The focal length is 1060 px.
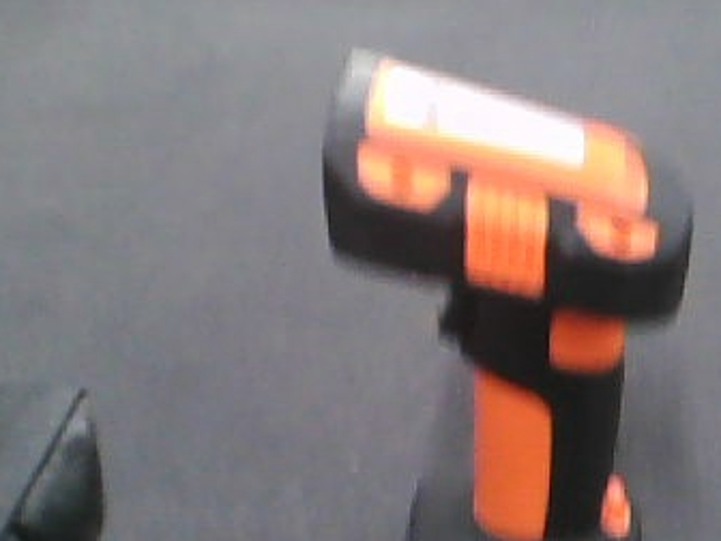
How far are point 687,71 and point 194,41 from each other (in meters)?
0.351

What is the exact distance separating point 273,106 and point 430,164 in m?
0.425

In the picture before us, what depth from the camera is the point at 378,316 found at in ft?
1.636

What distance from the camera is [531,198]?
26.5 centimetres

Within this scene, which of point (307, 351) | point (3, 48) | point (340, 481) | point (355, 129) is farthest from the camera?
point (3, 48)

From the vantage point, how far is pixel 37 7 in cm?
83.1

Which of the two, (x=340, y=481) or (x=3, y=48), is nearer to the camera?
(x=340, y=481)

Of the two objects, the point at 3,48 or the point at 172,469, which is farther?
the point at 3,48

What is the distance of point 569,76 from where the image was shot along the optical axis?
0.685 m

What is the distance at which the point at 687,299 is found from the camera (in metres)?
0.496

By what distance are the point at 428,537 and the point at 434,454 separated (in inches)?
2.48

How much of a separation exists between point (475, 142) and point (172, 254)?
12.13 inches

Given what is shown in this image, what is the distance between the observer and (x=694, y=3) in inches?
30.43

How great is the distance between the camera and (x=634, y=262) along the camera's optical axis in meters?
0.265

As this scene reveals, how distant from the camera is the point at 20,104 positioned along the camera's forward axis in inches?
27.44

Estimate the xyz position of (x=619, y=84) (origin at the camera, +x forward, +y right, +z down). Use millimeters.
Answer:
(670, 169, -121)

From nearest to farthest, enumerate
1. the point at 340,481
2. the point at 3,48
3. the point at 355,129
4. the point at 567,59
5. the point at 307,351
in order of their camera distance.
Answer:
1. the point at 355,129
2. the point at 340,481
3. the point at 307,351
4. the point at 567,59
5. the point at 3,48

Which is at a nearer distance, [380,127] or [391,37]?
[380,127]

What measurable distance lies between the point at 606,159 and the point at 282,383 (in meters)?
0.226

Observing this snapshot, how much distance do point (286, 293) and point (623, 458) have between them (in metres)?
0.182

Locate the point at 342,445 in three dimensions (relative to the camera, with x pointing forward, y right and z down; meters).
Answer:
(0.436, -0.007, 0.070)

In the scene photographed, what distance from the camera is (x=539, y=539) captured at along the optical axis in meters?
0.356

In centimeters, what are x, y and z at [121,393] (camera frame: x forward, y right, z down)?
(46.9, -10.2, 5.2)
